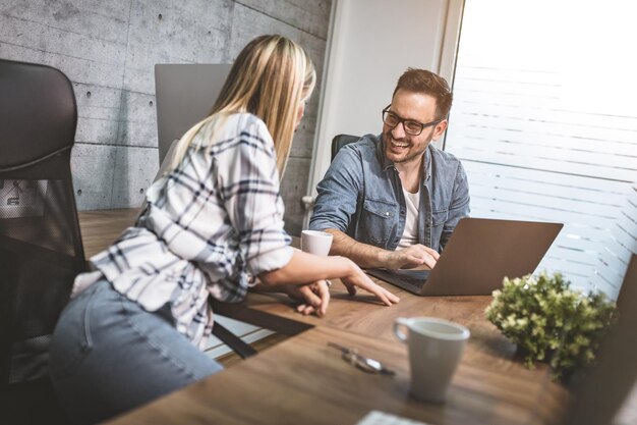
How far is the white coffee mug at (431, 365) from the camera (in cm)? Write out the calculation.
Edges: (431, 317), (431, 402)
True size ≈ 11.0 cm
Apparent size = 402 − 317 = 85 px
Focal length ≈ 660 px
Distance from the camera = focal length × true size / apparent size = 660 × 11.0 / 85 = 85.4 cm
